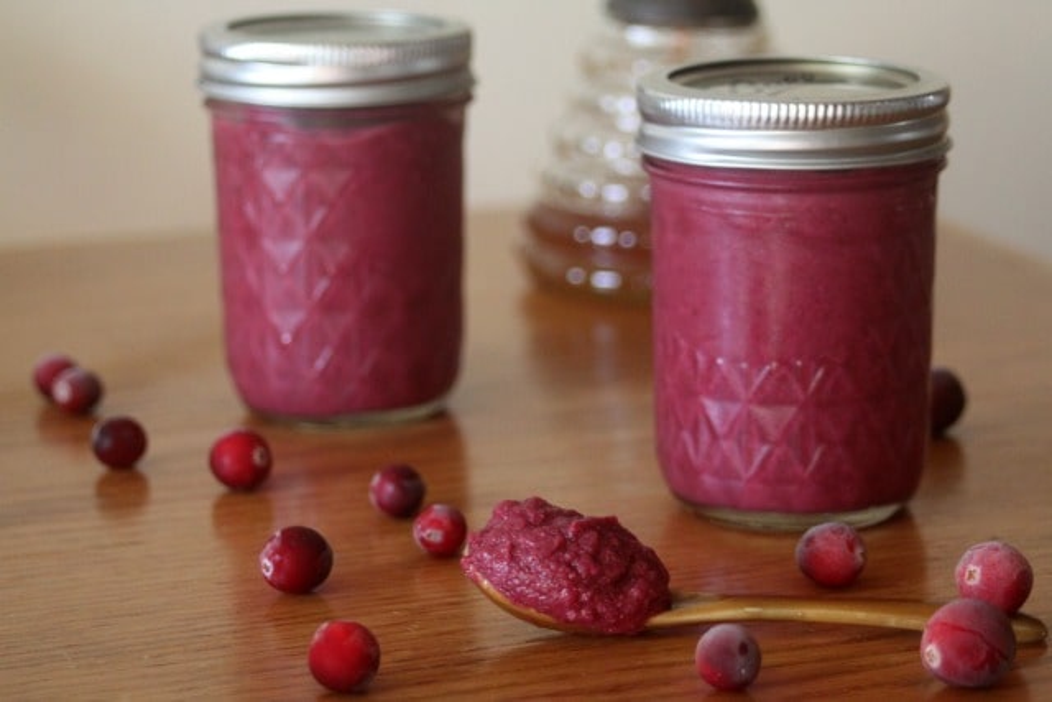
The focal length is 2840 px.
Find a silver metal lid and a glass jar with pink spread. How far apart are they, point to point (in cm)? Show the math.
Silver metal lid: at (793, 114), depth ≈ 63.6 cm
Glass jar with pink spread: at (793, 285), depth ≈ 65.2 cm
Offset in the image plane ≈ 3.8 cm
Depth offset = 65.2 − 63.6 = 1.6 cm
Distance = √(offset in the image plane² + depth offset²) = √(3.8² + 1.6²) = 4.1 cm
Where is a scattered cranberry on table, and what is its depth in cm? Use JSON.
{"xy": [968, 643], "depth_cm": 57.6}
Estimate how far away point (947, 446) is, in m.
0.736
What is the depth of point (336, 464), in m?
0.733
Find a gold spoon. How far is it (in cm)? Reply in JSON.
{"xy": [773, 610], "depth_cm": 60.9}
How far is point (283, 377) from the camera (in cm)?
76.1
